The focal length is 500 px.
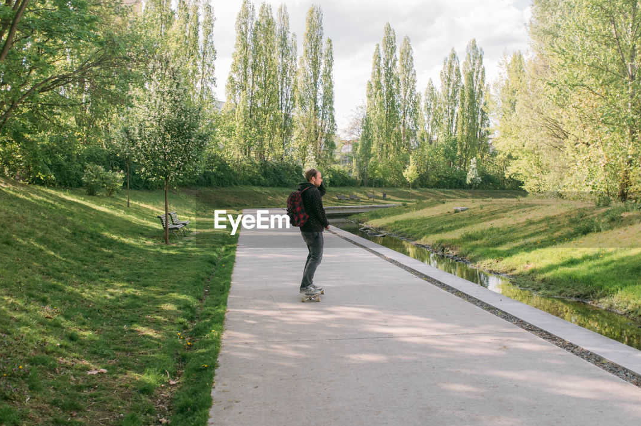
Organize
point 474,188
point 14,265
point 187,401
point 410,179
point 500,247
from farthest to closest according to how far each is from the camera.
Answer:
point 474,188 → point 410,179 → point 500,247 → point 14,265 → point 187,401

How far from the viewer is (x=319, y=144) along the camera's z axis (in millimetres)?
51037

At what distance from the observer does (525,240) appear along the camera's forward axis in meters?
14.2

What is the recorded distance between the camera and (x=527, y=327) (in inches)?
264

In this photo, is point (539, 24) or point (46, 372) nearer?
point (46, 372)

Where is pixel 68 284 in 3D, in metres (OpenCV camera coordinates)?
(-4.11, 1.17, 8.03)

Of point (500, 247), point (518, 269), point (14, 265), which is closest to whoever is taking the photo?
point (14, 265)

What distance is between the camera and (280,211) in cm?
3393

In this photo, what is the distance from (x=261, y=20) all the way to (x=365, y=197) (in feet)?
64.2

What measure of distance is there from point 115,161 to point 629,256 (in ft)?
95.2

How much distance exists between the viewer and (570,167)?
793 inches

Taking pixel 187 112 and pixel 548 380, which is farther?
pixel 187 112

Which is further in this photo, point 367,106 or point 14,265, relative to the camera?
point 367,106

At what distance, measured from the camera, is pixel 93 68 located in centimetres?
1299

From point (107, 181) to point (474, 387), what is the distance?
22724 millimetres

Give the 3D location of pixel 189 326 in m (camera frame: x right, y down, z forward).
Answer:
(-1.78, 1.54, 6.69)

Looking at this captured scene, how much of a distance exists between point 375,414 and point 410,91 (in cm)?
5801

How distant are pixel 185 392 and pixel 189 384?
19 cm

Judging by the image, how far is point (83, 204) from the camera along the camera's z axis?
17072mm

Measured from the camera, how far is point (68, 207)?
15.1 m

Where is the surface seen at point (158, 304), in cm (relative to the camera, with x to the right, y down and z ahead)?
(-253, 143, 774)

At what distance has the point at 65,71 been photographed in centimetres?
1346

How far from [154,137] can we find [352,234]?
867cm
